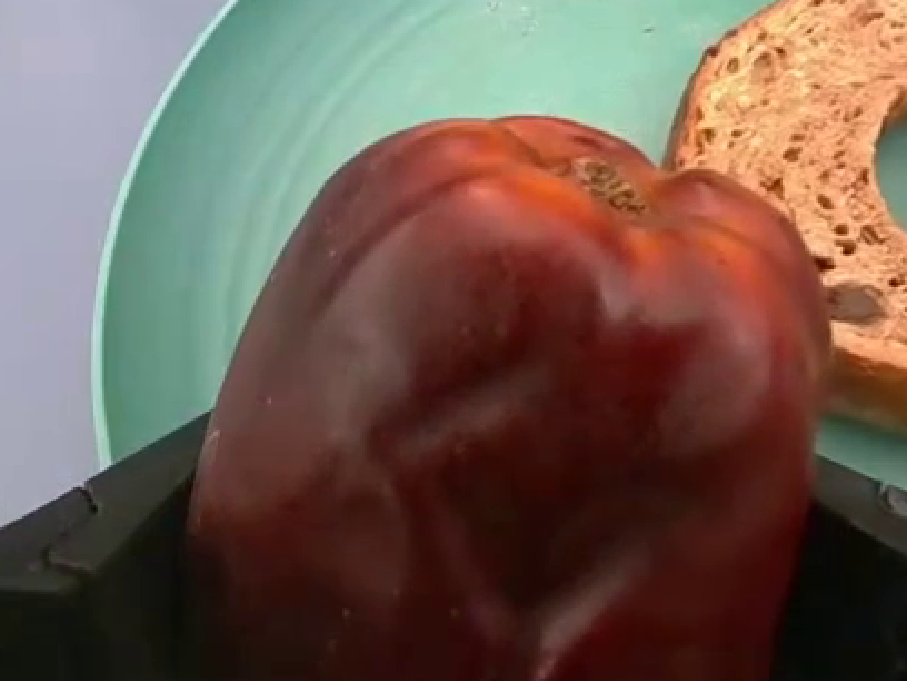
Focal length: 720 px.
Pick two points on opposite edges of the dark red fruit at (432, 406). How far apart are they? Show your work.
True span ~ 5.9 cm
Opposite edges: (216, 406), (814, 406)
Span in pixels = 814 - 216 = 598 px
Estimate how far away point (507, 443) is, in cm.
6.3
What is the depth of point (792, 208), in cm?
12.4
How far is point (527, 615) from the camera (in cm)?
6.3
